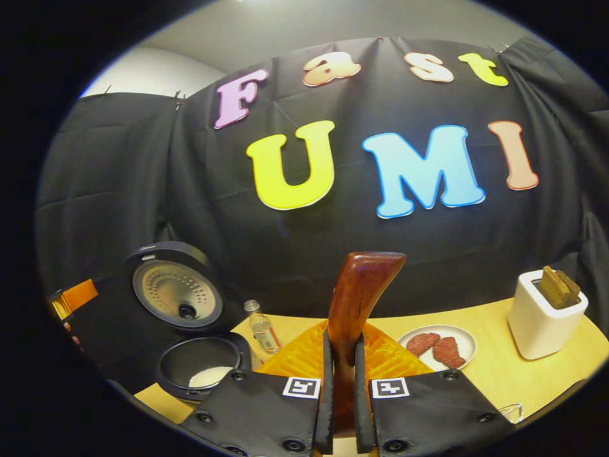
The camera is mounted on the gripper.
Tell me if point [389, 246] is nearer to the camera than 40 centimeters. no
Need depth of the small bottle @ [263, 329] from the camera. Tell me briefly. Estimated at 50.0 centimeters.
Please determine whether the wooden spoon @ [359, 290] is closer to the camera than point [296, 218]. yes
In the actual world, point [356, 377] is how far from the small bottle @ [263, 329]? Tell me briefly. Around 51.5 centimeters.
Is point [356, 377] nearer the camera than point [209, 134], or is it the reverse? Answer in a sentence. It looks like point [356, 377] is nearer.
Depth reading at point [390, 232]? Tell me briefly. Somewhere near 62.6 centimeters.
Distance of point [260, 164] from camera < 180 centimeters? yes
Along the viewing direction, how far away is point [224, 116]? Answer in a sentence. The depth is 81.1 centimeters.
